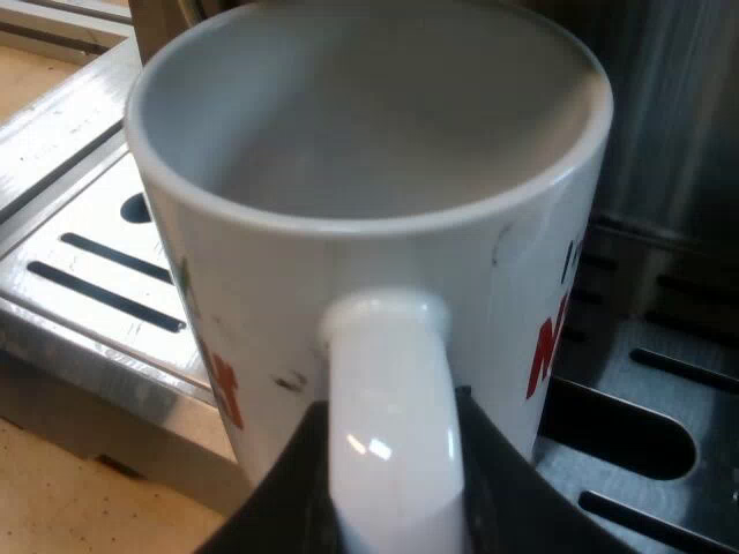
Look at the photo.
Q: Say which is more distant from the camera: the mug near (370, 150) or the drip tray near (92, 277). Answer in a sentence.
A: I'd go with the drip tray.
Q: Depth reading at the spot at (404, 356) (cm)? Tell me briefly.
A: Roughly 9.4 cm.
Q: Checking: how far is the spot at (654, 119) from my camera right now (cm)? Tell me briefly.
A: Close to 20.3 cm.
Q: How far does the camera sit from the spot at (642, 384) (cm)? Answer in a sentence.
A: The spot at (642, 384) sits about 19.9 cm away.
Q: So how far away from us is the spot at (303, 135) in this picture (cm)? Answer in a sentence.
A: That's 16.6 cm.
